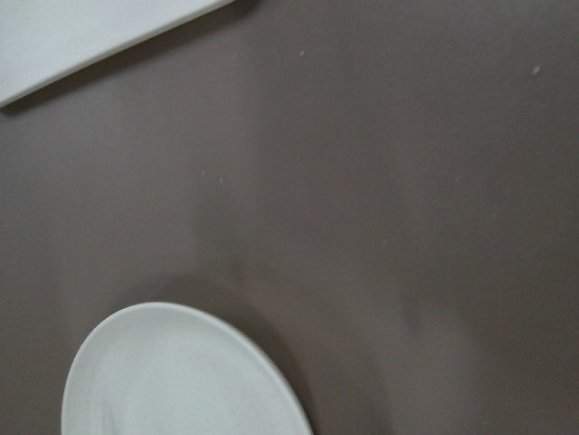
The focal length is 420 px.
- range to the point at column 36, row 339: 34.7 cm
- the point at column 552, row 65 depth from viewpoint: 18.7 cm
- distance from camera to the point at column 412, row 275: 21.6 cm
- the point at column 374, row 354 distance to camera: 22.6 cm
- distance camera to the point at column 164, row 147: 28.3 cm
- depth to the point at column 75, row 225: 32.2 cm
